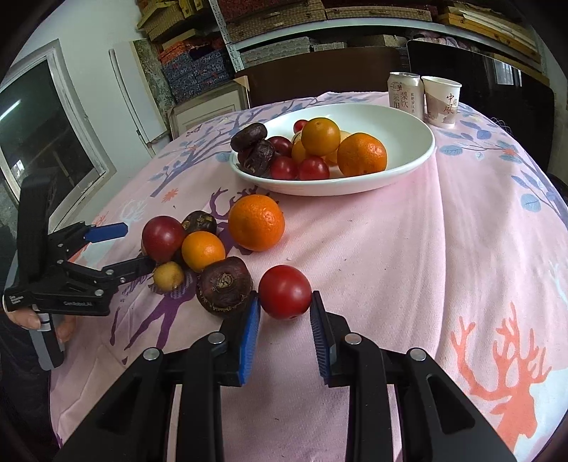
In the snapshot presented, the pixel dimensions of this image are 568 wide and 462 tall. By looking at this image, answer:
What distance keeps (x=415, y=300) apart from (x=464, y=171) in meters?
0.18

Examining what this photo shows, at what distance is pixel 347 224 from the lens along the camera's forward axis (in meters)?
0.17

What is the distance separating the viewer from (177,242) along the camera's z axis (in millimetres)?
167

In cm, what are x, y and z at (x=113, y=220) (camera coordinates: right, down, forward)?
(-32.9, -4.1, 32.0)

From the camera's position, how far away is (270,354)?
0.401ft

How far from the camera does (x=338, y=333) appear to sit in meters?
0.08

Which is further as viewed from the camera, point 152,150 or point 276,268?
point 152,150

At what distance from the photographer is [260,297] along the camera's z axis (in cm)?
11.5

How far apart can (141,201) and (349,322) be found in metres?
0.39

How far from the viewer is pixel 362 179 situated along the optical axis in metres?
0.15

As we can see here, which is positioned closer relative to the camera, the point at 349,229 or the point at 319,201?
the point at 349,229

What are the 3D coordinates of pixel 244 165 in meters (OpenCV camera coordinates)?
(-0.041, -0.078, 0.208)

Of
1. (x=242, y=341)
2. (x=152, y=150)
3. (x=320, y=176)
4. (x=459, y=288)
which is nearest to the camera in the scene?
(x=242, y=341)

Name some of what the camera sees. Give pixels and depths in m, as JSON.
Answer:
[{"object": "big red fruit", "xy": [162, 238], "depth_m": 0.158}, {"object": "white bowl", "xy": [401, 170], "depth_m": 0.152}, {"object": "dark brown fruit", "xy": [224, 286], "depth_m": 0.143}, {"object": "large orange", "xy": [256, 221], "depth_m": 0.156}, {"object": "tablecloth", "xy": [443, 256], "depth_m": 0.129}, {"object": "paper cup", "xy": [441, 101], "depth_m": 0.223}]

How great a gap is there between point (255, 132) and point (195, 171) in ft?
0.61

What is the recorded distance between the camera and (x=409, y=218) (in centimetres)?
16.2

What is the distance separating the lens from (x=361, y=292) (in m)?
0.14

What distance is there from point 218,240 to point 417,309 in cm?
15.4
